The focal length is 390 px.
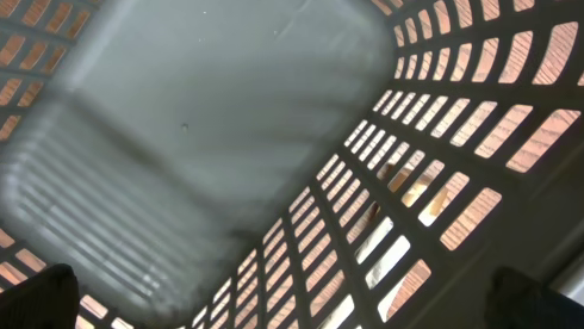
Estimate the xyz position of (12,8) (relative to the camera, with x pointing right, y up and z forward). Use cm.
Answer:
(-18.8, 10.4, 24.6)

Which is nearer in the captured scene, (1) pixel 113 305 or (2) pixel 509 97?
(2) pixel 509 97

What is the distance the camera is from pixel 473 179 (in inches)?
6.17

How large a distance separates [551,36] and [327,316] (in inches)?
6.06

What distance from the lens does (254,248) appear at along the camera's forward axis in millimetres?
351

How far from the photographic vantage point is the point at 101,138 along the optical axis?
0.345m

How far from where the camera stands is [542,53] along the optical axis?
16.2 centimetres

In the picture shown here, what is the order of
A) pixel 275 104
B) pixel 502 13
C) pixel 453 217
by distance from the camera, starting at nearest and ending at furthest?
pixel 453 217, pixel 502 13, pixel 275 104

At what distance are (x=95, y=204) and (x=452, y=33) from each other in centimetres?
32.8

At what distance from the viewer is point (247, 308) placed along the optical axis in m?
0.279

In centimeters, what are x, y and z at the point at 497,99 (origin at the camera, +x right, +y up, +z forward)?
(9.3, 3.0, 17.8)

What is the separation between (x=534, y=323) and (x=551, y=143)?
0.262ft

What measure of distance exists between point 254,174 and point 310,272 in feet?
0.461

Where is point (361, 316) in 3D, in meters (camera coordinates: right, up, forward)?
(0.028, -0.062, 0.162)

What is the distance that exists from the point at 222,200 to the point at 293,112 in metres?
0.104

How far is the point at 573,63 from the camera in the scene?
0.479 ft

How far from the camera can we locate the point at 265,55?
0.335 metres

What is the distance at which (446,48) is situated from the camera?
0.247m

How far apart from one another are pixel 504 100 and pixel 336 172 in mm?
146

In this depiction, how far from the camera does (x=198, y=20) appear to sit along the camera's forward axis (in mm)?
328

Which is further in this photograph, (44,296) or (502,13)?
(502,13)

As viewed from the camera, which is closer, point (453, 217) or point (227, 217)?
point (453, 217)

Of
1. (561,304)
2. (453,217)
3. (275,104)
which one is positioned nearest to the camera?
(561,304)
